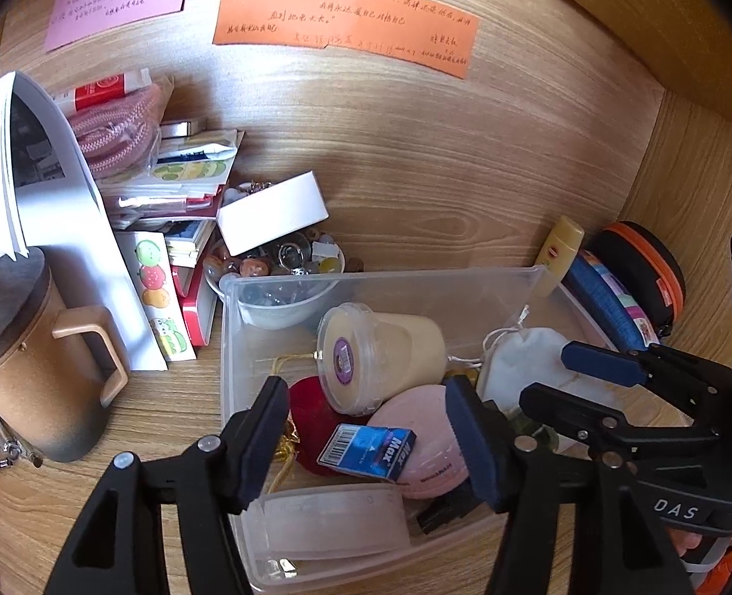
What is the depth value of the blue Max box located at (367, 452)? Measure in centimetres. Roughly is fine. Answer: roughly 13cm
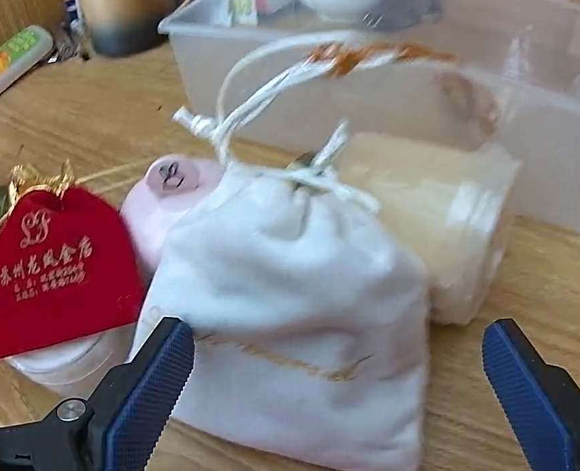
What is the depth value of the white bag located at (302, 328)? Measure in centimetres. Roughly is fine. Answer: roughly 11cm
